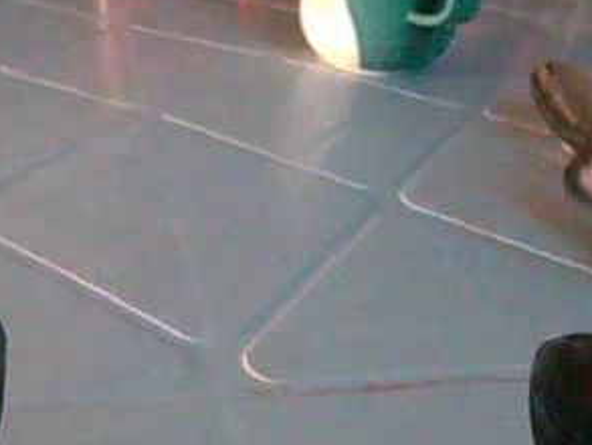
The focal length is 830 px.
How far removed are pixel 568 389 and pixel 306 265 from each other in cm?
13.0

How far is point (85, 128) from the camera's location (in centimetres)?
30.4

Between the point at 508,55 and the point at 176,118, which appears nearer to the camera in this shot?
the point at 176,118

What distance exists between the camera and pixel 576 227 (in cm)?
25.7

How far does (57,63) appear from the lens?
378 millimetres

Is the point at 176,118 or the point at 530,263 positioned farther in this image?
the point at 176,118

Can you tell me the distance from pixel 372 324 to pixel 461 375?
0.03 m

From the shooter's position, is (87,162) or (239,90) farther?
(239,90)

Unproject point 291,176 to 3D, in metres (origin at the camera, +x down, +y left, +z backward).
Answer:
(-0.015, 0.002, -0.276)

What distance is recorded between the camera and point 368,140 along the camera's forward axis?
312 millimetres

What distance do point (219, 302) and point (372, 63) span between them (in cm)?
21.4

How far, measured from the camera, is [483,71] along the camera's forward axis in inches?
16.16

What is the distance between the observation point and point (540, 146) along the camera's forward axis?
321 mm

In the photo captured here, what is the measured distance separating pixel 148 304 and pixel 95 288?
1.5cm

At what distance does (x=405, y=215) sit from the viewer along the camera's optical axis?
255mm

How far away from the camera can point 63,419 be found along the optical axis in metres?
0.15

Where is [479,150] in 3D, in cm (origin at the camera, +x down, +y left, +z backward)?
(-2.6, -6.7, -31.2)

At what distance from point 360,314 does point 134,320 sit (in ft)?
0.18

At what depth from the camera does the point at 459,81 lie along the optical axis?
39.3cm

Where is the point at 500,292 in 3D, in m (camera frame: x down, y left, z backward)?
(0.018, -0.053, -0.218)

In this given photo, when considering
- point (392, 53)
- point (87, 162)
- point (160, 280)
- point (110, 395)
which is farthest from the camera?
point (392, 53)

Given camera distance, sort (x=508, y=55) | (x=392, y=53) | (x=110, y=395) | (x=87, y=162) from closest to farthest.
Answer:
(x=110, y=395), (x=87, y=162), (x=392, y=53), (x=508, y=55)
